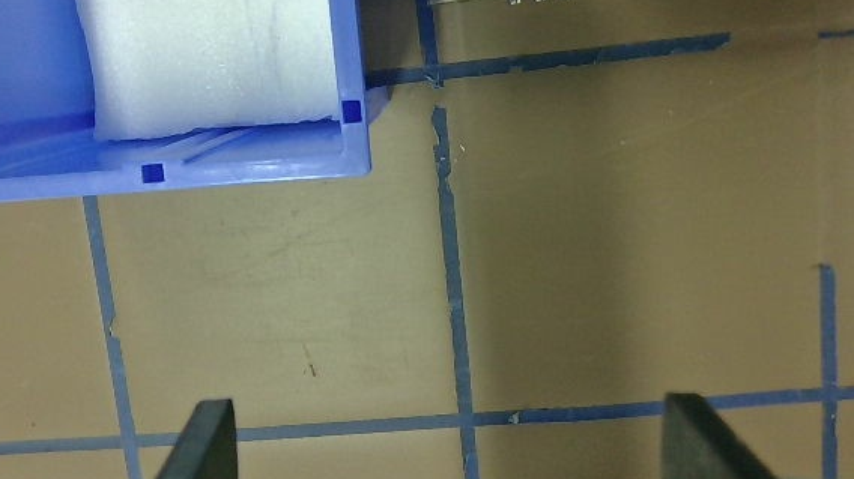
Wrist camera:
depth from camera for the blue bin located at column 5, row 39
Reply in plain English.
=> Relative to the camera, the blue bin sits at a depth of 36.0 centimeters.
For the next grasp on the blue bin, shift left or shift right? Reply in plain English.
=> For alignment with the blue bin, the direction of travel is left.
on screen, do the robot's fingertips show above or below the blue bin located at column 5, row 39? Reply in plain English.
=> The robot's fingertips appear below the blue bin located at column 5, row 39 in the picture.
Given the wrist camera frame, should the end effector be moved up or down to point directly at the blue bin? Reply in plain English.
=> In this camera frame, the fingers aim at the blue bin once they move up.
